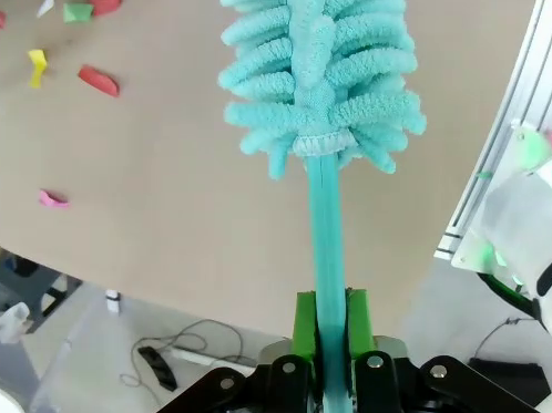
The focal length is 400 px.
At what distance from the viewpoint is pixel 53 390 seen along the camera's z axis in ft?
8.127

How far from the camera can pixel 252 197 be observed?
0.415m

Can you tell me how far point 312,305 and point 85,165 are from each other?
1.237 ft

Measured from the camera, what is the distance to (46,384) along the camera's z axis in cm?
117.6

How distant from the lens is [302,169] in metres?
0.392

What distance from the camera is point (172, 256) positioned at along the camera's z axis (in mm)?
469

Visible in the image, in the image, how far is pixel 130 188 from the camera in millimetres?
431

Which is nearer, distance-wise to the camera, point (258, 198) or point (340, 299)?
point (340, 299)

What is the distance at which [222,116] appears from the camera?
0.376m

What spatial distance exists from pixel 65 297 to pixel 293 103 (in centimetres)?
196.7

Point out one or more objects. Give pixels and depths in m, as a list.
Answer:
- handle (329, 249): 0.121 m

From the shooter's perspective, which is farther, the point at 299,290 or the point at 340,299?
the point at 299,290

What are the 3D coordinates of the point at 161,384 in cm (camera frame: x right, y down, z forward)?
(-66.5, 101.0, 208.1)

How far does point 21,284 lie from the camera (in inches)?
54.63

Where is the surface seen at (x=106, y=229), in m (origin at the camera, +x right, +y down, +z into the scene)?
(-0.207, 0.029, 0.465)

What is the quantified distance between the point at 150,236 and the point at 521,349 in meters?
1.885

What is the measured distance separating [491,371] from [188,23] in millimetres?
1920

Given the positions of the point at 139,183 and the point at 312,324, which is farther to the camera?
the point at 139,183
